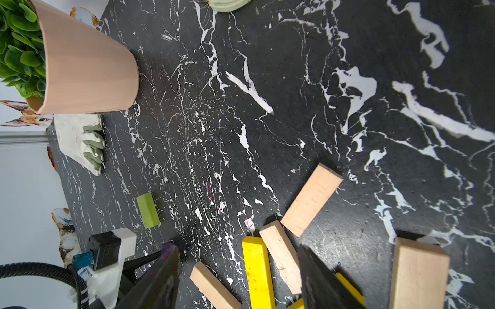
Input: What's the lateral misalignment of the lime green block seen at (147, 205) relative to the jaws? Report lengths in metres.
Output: left: 0.177
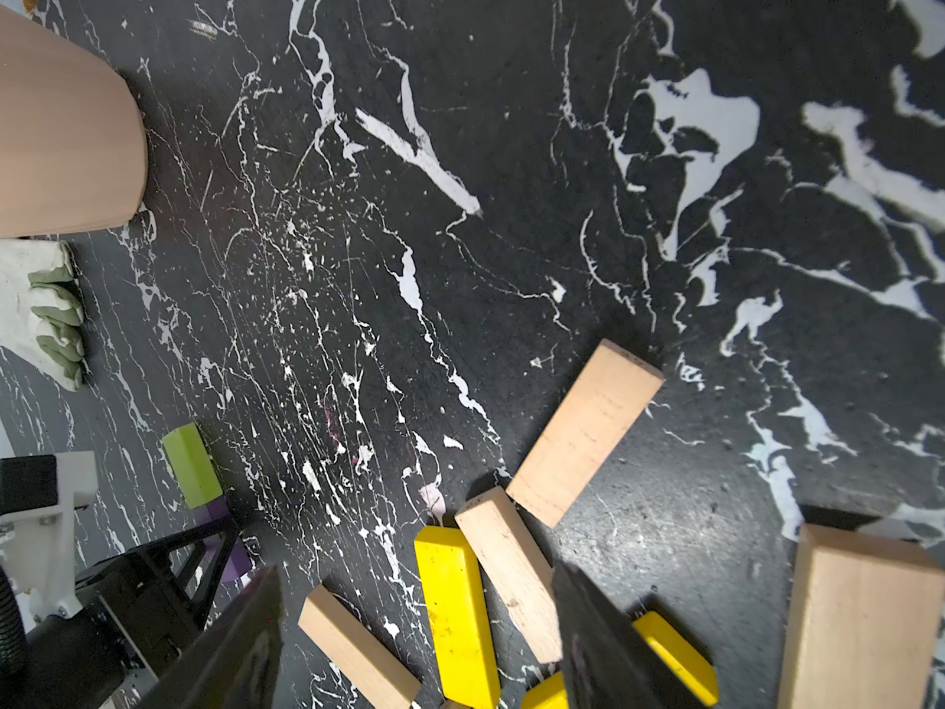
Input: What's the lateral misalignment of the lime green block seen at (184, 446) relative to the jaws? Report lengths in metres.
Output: left: 0.186
